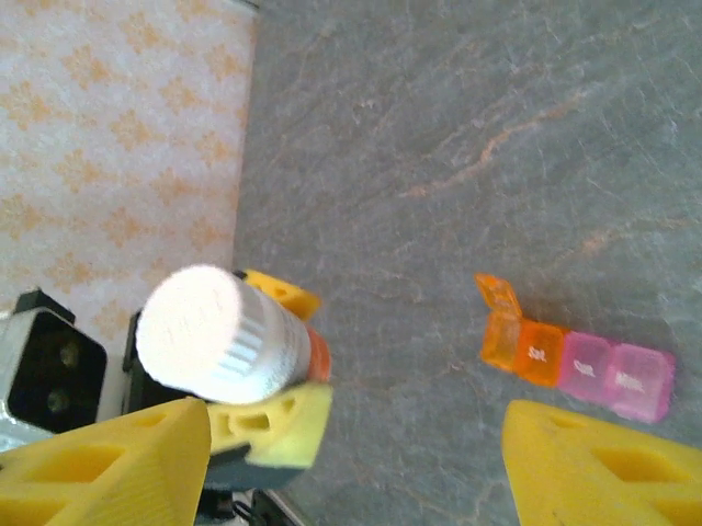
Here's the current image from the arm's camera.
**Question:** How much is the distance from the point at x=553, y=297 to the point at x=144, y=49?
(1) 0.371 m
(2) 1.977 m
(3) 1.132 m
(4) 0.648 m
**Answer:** (4) 0.648 m

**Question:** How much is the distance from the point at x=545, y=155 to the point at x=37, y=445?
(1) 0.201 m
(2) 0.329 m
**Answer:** (2) 0.329 m

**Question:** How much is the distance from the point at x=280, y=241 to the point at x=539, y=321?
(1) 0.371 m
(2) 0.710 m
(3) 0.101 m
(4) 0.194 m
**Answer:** (1) 0.371 m

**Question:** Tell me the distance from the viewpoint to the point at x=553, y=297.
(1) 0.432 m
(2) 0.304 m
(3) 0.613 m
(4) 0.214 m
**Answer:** (2) 0.304 m

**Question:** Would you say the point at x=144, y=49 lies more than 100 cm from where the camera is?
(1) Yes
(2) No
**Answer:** (2) No

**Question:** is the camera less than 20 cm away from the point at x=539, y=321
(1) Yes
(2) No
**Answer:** (2) No

